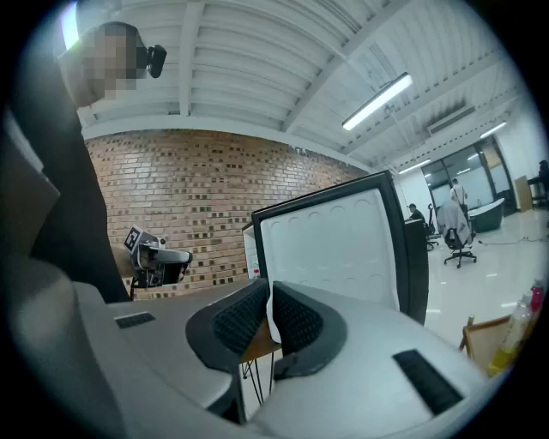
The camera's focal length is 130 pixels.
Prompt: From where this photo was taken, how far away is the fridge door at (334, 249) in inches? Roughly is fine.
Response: ~12 inches.

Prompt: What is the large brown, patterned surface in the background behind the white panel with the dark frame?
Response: A brick wall

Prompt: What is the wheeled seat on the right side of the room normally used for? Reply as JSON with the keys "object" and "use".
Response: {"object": "office chair", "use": "sitting on, usually at a desk"}

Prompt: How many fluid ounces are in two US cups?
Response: 16 fluid ounces

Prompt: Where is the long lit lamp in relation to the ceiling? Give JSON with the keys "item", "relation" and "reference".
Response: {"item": "long lit lamp", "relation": "under", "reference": "ceiling"}

